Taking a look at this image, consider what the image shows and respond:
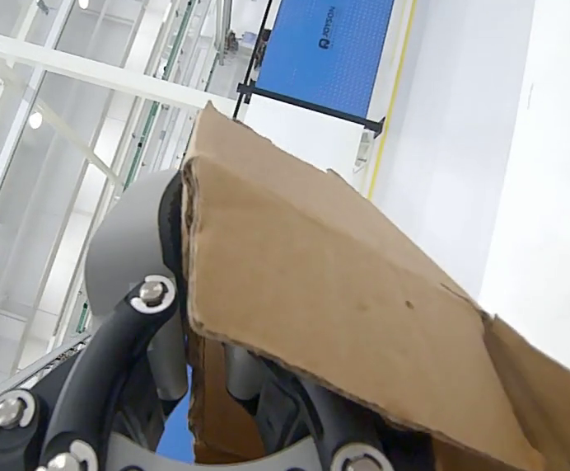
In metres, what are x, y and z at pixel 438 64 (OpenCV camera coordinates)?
(0.944, -1.054, 2.543)

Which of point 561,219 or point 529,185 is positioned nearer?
point 561,219

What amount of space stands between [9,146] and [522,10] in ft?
14.44

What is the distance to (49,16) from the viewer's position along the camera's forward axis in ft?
12.67

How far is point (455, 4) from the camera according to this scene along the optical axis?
8.334ft

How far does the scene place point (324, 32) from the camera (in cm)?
318.0

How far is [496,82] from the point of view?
1882 millimetres

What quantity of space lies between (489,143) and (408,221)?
2.159 feet

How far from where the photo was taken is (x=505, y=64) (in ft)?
6.08

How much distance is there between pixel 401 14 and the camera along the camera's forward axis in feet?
11.05

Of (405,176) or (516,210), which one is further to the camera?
(405,176)

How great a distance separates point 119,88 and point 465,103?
8.438ft

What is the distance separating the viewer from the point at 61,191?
18.842ft

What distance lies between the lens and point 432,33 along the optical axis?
2765 mm

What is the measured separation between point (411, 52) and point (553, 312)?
10.333ft

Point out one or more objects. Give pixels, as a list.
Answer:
- carton (360,326)

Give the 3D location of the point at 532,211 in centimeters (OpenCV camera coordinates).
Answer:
(24.7, -2.5, 43.5)
